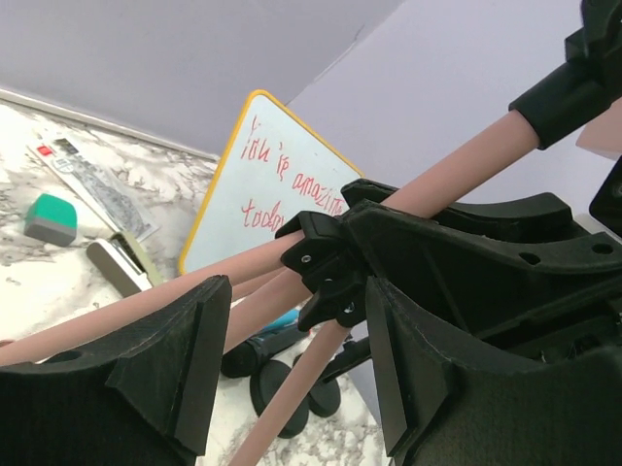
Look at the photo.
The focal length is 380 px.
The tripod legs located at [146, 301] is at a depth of 17.1cm.
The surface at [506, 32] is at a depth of 68.3cm.
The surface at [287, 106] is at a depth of 87.1cm.
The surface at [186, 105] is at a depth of 69.7cm.
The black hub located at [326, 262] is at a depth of 16.8cm.
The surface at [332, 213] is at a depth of 73.9cm.
